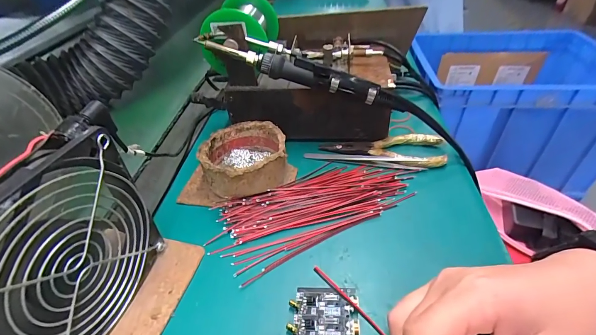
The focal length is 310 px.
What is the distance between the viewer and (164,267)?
24.6cm

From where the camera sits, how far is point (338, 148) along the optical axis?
1.128ft

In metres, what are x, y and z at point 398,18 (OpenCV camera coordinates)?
(0.126, -0.188, 0.391)

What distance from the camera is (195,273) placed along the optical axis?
0.791 ft

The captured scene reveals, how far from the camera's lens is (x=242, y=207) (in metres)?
0.28

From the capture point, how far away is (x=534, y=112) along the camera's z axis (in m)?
0.80

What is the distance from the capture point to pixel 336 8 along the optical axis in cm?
85.4

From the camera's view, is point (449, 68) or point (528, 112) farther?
point (449, 68)

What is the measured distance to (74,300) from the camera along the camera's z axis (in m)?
0.18

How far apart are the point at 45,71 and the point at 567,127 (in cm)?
110.8

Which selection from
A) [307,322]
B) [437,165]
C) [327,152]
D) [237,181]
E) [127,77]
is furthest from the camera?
[127,77]

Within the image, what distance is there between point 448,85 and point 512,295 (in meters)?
1.11

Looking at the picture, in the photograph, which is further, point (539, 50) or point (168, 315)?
point (539, 50)

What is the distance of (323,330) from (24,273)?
0.17 metres

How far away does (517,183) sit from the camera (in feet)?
2.12

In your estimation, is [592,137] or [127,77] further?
[592,137]

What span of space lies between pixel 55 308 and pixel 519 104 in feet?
3.13

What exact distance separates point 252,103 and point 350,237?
0.17 m

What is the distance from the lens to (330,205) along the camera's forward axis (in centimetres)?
28.1

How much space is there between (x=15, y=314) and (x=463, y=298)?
0.22 m

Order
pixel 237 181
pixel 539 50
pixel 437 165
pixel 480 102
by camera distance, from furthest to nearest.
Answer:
1. pixel 539 50
2. pixel 480 102
3. pixel 437 165
4. pixel 237 181

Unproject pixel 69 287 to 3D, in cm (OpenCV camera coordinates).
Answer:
(-12.8, 6.7, 17.4)

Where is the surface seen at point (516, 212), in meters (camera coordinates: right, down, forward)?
(0.414, 0.086, 0.587)
